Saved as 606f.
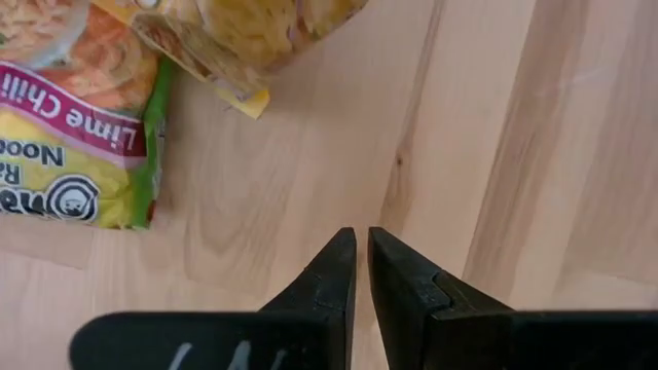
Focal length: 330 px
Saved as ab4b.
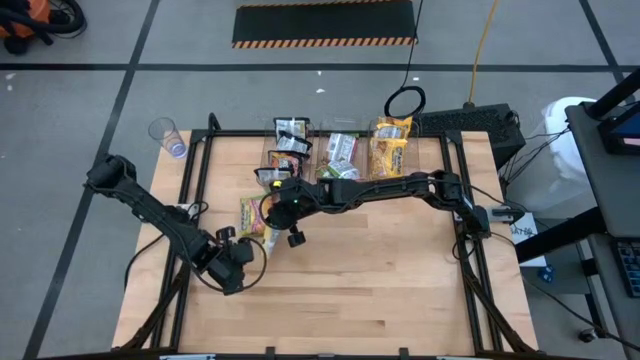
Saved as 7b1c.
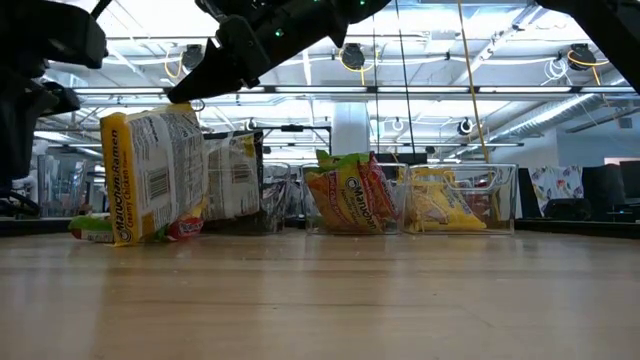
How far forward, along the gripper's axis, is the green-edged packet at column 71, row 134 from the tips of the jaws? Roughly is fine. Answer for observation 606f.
0.04 meters.
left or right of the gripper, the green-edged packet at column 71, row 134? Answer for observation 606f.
Left.
